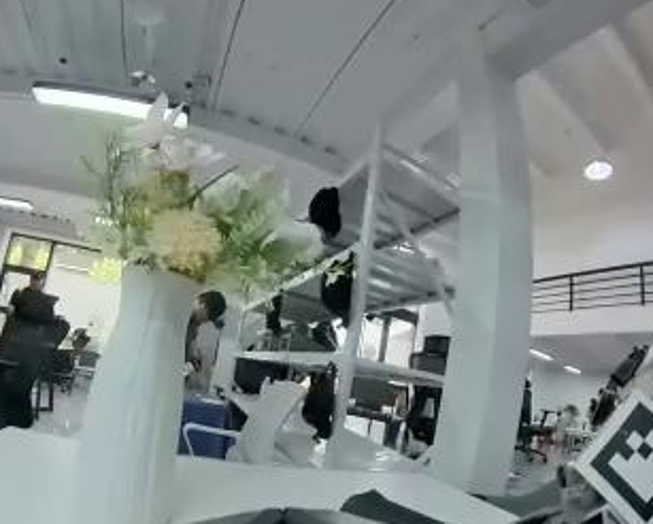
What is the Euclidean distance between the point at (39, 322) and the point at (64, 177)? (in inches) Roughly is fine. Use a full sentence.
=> The distance of the point at (39, 322) from the point at (64, 177) is about 126 inches.
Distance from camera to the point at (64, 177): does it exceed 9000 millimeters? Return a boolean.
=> false
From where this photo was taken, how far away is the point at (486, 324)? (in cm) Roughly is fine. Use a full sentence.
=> The point at (486, 324) has a depth from the camera of 113 centimeters.
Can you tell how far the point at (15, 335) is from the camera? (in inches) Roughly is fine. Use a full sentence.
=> From the lens, the point at (15, 335) is about 50 inches away.
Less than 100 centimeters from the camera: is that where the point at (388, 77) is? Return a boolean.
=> false
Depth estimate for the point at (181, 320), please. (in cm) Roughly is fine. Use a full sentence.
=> Relative to the camera, the point at (181, 320) sits at a depth of 27 centimeters.
